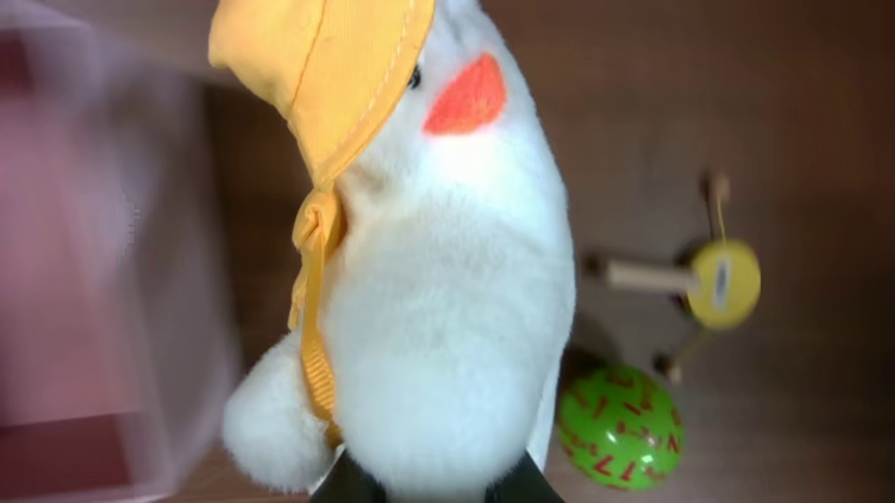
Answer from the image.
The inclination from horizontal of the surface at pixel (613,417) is 43°.
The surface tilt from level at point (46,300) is 1°.
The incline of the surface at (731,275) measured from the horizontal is 2°.
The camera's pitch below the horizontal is 82°.
